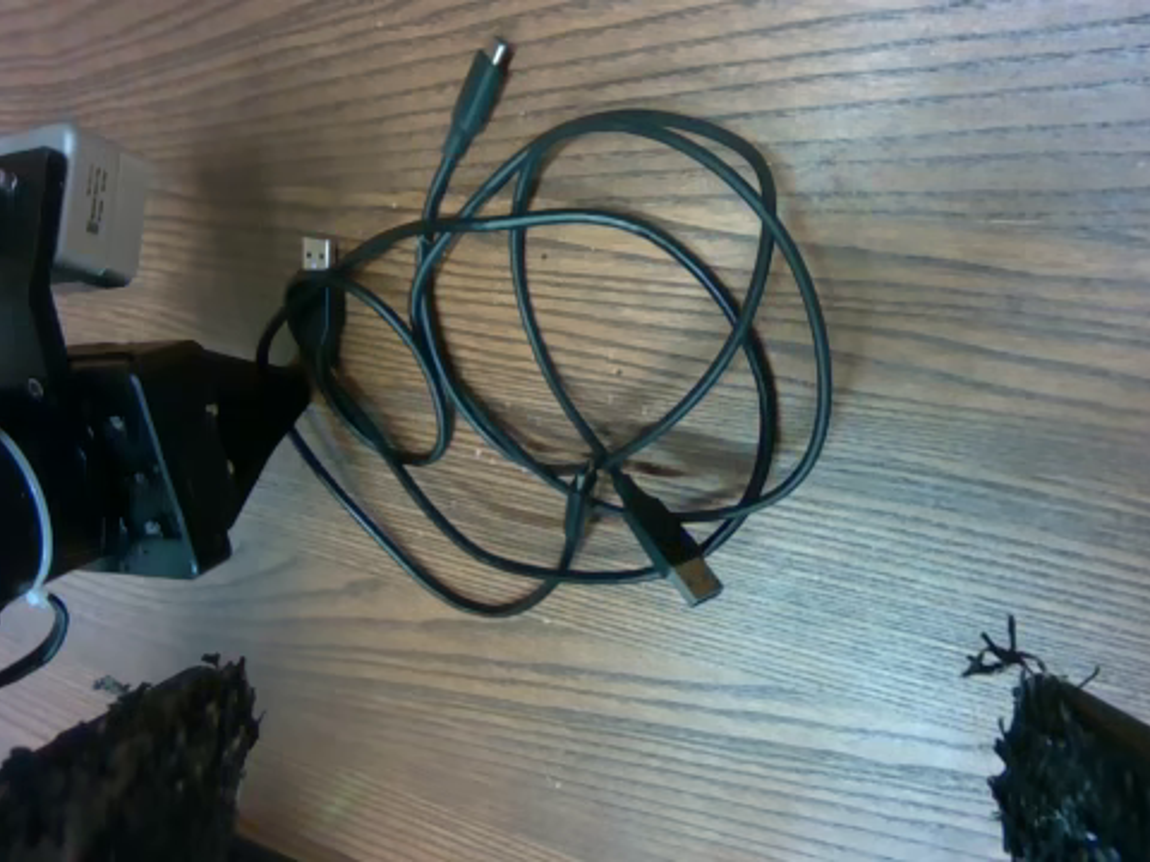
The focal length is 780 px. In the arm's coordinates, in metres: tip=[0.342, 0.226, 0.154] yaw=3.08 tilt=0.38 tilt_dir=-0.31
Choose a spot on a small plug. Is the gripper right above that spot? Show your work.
Small plug: pixel (667, 539)
Where the gripper would land: (827, 388)
Offset right in the picture ≈ -0.041 m
Offset up in the picture ≈ -0.047 m
Picture right, in the arm's axes = (cos(yaw), sin(yaw)) = (cos(3.08), sin(3.08)) = (-0.998, 0.062)
Picture up, in the arm's axes = (-sin(yaw), cos(yaw)) = (-0.062, -0.998)
Move = offset right · picture right + offset up · picture up = -0.041 · (-0.998, 0.062) + (-0.047) · (-0.062, -0.998) = (0.044, 0.044) m
Goal = tip + move = (0.342, 0.226) + (0.044, 0.044) = (0.386, 0.270) m
Length of the move = √(0.044² + 0.044²) = 0.062 m
Lined up (within 0.02 m)? 0.062 ≥ 0.02, so no
